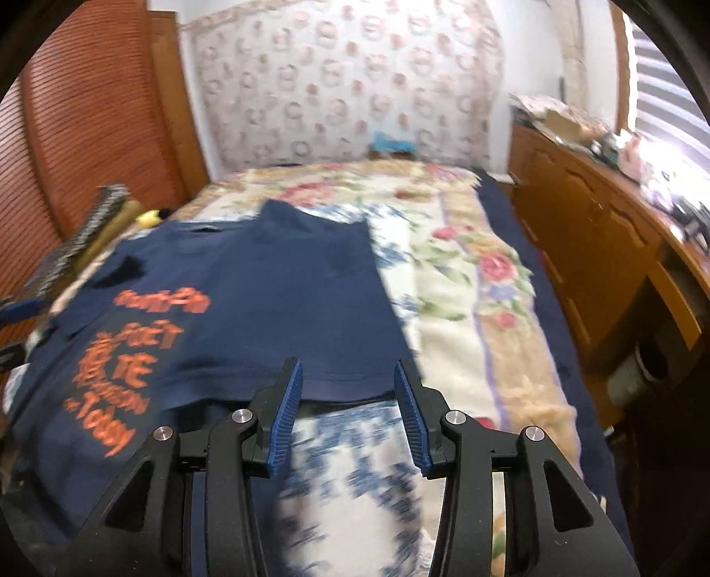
the point at <383, 324> depth from viewpoint = 21.0 cm
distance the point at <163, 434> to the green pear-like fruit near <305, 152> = no green pear-like fruit visible
the shirt near <275, 311> depth from viewpoint = 23.2 cm
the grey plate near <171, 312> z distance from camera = not in this picture
